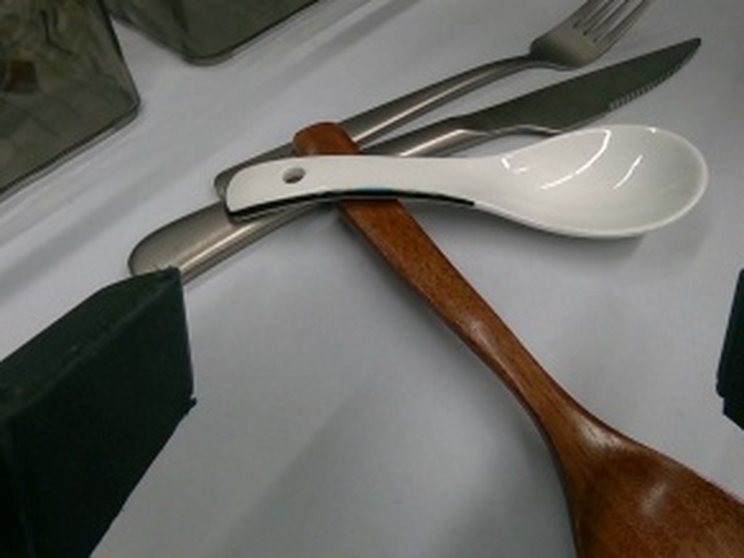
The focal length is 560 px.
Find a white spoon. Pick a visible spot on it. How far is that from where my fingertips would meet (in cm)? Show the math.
Where the fingertips would meet: pixel (452, 288), depth ≈ 11.4 cm
White spoon: pixel (602, 182), depth ≈ 16.4 cm
Ahead = object depth - fingertip depth = 16.4 - 11.4 = 5.0 cm
Right of the fingertips ≈ 4.9 cm
Down from the fingertips ≈ -2.8 cm
Straight-line distance = √(ahead² + right² + down²) = √(5.0² + 4.9² + (-2.8)²) = 7.5 cm
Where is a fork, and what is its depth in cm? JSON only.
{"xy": [200, 238], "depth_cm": 15.2}
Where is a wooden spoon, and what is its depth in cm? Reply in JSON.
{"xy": [651, 510], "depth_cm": 10.5}
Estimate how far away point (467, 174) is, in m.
0.157
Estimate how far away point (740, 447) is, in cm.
13.0
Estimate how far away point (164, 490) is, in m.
0.118
